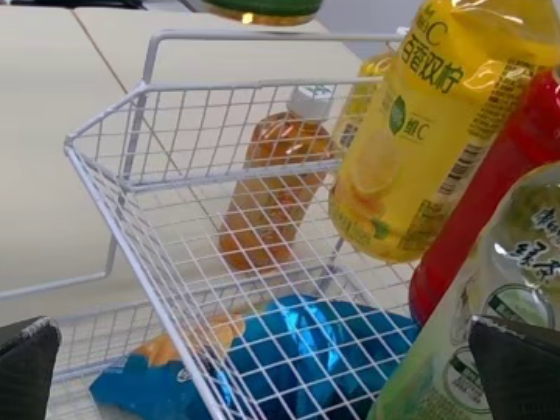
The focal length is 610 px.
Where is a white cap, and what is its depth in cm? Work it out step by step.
Position in the image: (308, 101)
Endpoints: (291, 97), (331, 105)
Size in the image = √((331 - 291)² + (105 - 97)²) = 41 px
True size ≈ 2.6 cm
Depth = focal length · true size / size in the image = 610 · 2.6 / 41 = 38.7 cm
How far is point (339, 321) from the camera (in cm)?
31.2
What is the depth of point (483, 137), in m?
0.238
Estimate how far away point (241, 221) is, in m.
0.428
